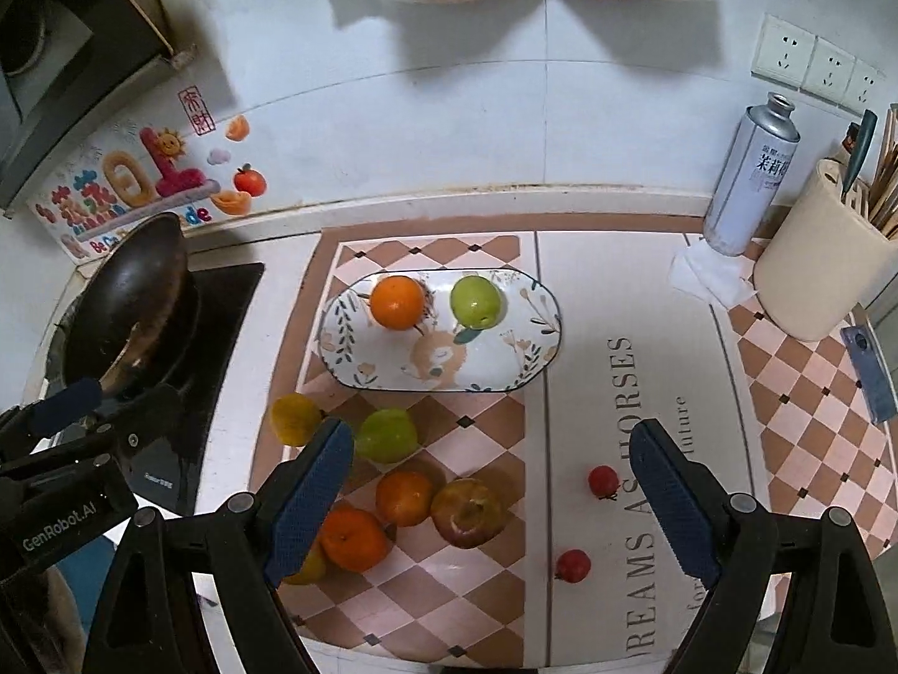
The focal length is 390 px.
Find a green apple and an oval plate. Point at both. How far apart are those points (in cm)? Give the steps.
Green apple: pixel (475, 302), depth ≈ 40.0 cm
Oval plate: pixel (392, 368), depth ≈ 41.3 cm
Difference in the image plane ≈ 11.6 cm
Depth difference = 41.3 − 40.0 = 1.3 cm
Total distance = √(difference in the image plane² + depth difference²) = √(11.6² + 1.3²) = 11.7 cm
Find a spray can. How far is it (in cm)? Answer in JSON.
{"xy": [750, 175], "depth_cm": 37.0}
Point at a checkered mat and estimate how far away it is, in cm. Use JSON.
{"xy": [468, 430], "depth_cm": 37.8}
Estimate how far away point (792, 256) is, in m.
0.358
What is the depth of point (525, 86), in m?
0.385
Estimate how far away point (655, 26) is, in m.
0.300
